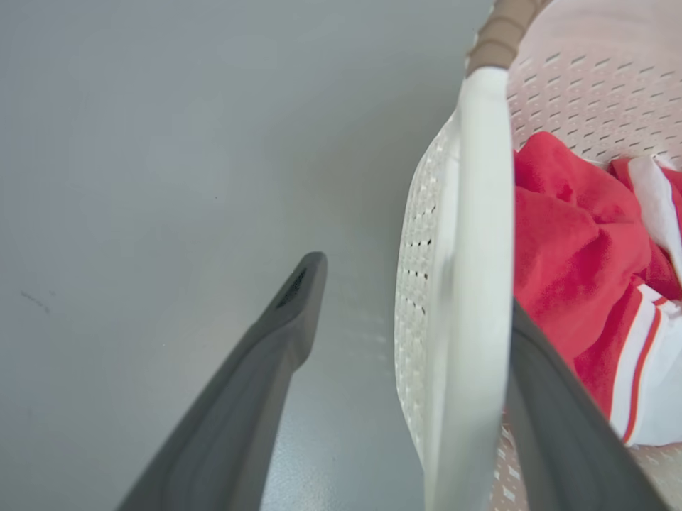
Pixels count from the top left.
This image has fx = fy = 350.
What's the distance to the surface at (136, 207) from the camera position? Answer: Estimated at 0.214 metres.
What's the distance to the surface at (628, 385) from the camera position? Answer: Estimated at 0.141 metres.
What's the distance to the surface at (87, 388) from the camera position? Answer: Estimated at 0.207 metres.
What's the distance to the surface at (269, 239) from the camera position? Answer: Estimated at 0.219 metres.
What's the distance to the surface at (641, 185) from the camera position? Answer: Estimated at 0.171 metres.
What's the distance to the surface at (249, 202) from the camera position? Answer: Estimated at 0.220 metres.
